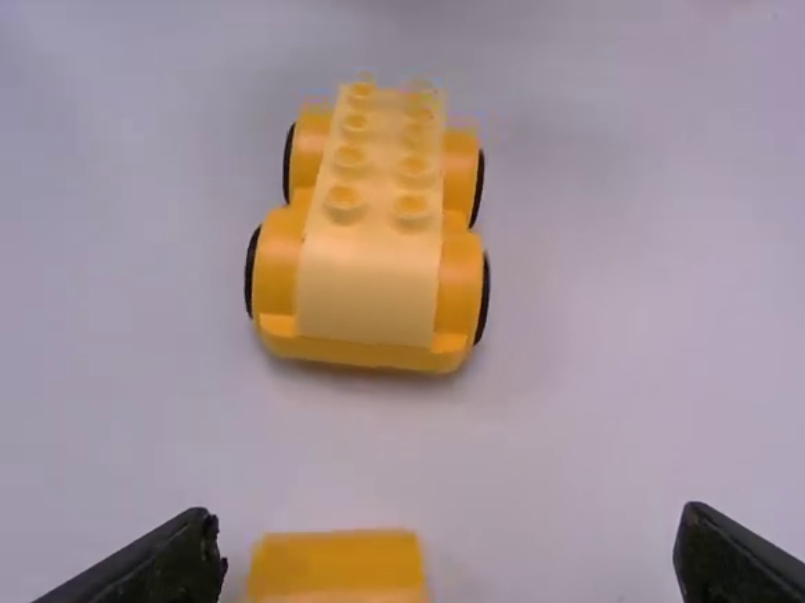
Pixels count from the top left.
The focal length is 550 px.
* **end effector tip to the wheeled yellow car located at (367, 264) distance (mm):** 61
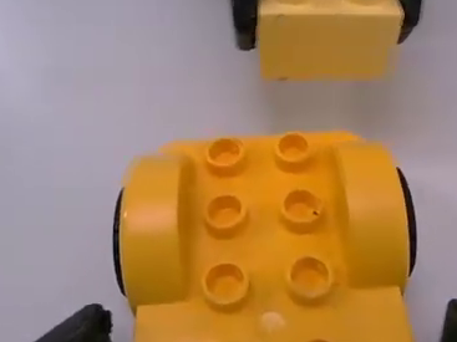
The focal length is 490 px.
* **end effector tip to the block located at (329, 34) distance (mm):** 64
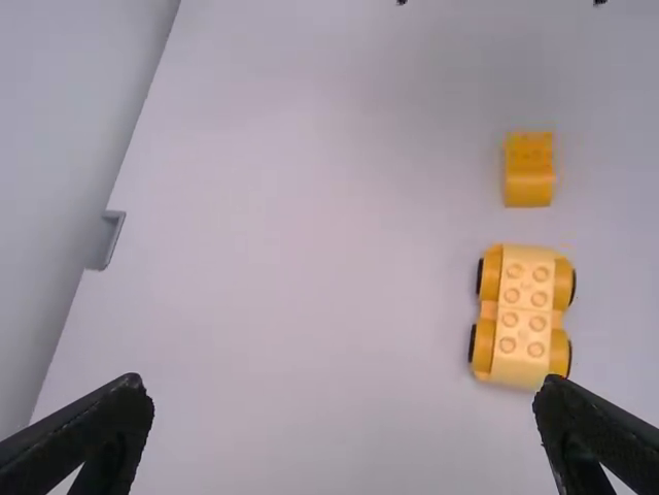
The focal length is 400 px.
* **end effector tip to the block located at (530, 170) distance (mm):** 260
